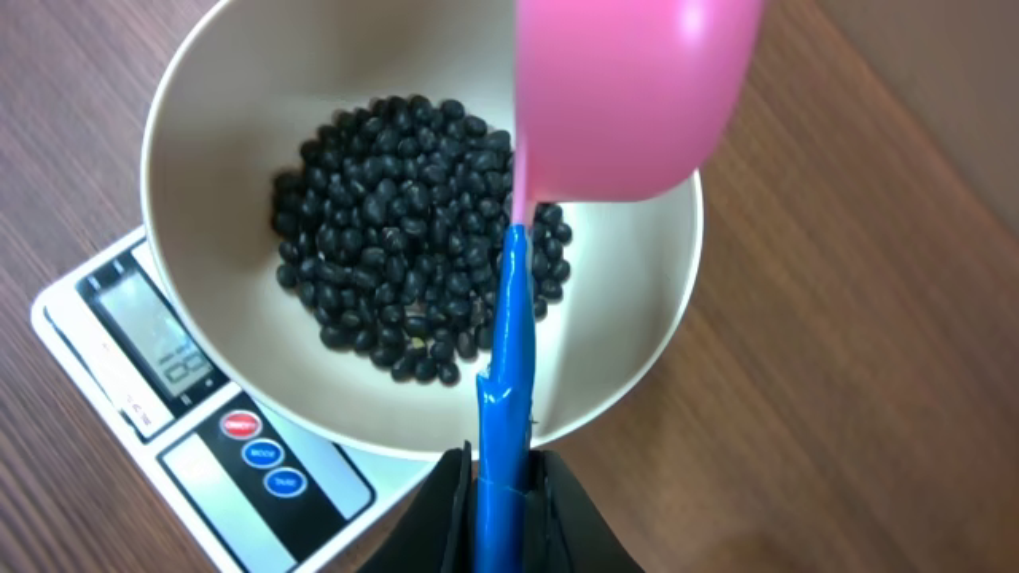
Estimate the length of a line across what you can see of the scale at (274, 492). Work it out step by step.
Actual span ≈ 15.5 cm
Opposite edges: (47, 288), (352, 538)
Span in pixels = √((352 − 47)² + (538 − 288)²) = 394 px
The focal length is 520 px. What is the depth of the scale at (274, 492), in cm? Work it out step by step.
Distance = focal length × actual span ÷ span in pixels = 520 × 15.5 ÷ 394 = 20.5 cm
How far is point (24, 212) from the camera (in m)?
0.219
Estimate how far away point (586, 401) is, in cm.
15.5
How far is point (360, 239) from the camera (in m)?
0.195
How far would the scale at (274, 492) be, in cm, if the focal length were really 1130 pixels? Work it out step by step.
Distance = focal length × actual span ÷ span in pixels = 1130 × 15.5 ÷ 394 = 44.5 cm
